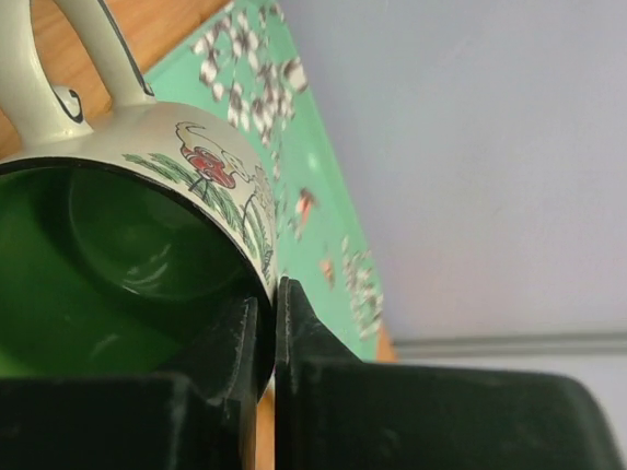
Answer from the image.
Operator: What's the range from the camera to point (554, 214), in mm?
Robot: roughly 615 mm
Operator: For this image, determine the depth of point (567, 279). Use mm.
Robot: roughly 682 mm
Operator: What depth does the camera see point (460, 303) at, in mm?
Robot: roughly 748 mm
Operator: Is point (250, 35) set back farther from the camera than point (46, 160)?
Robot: yes
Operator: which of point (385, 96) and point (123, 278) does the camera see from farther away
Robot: point (385, 96)
